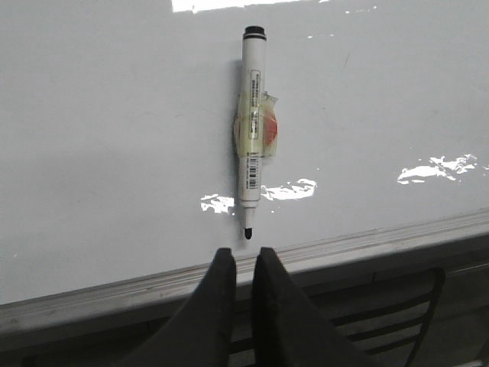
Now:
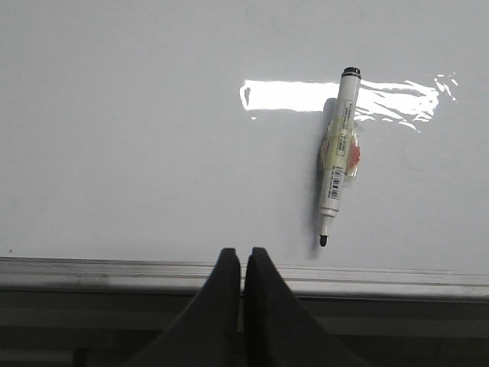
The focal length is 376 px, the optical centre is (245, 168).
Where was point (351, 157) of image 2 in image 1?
[267, 134]
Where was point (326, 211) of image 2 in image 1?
[247, 203]
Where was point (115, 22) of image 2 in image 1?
out of view
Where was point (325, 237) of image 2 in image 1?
[249, 229]
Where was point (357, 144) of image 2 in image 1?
[272, 117]
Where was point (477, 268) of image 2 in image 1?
[405, 221]
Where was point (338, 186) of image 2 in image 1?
[255, 174]
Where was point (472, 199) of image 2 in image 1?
[399, 150]
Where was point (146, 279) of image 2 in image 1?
[62, 314]
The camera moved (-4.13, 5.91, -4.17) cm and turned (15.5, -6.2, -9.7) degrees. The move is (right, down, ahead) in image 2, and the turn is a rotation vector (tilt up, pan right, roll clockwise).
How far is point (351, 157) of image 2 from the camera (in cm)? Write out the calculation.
Match in image 1: (267, 134)
Lens distortion: small
Without the rotation = (267, 134) rotated by (-15.5, 6.2, 9.7) degrees = (306, 244)
Disparity in y = 244 − 157 = 87 px
Pixels from centre = 244 − 168 = 76 px
Depth = (focal length × move down − pixels from centre × move ahead) ÷ disparity = (376 × 5.91 − 76 × (-4.17)) ÷ 87 = (2222.16 − (-316.92)) ÷ 87 = 2539.08 ÷ 87 = 29.2 cm
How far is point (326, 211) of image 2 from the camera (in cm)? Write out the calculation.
Match in image 1: (247, 203)
Lens distortion: small
Without the rotation = (247, 203) rotated by (-15.5, 6.2, 9.7) degrees = (274, 315)
Disparity in y = 315 − 211 = 104 px
Pixels from centre = 315 − 168 = 147 px
Depth = (focal length × move down − pixels from centre × move ahead) ÷ disparity = (376 × 5.91 − 147 × (-4.17)) ÷ 104 = (2222.16 − (-612.99)) ÷ 104 = 2835.15 ÷ 104 = 27.3 cm
